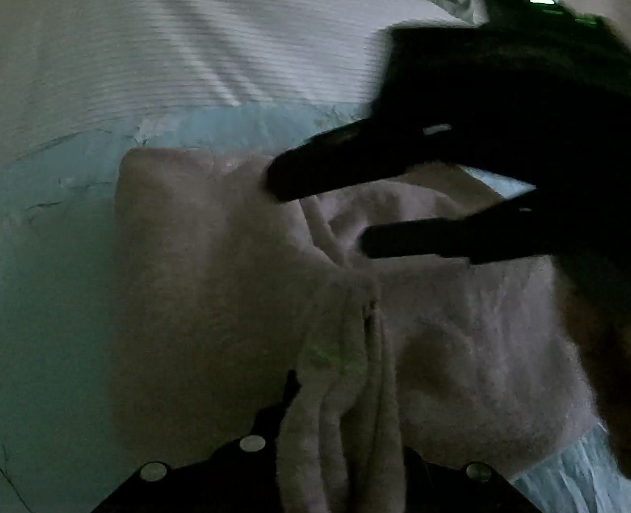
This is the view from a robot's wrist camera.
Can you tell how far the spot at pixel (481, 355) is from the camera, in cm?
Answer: 14.8 centimetres
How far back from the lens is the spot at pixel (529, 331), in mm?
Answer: 163 millimetres
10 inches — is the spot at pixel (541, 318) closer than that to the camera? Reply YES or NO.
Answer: YES
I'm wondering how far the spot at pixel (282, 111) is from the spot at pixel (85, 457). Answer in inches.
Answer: 18.1 inches
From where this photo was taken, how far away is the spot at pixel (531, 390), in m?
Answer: 0.141 metres
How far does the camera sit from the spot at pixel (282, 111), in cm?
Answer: 44.0 centimetres
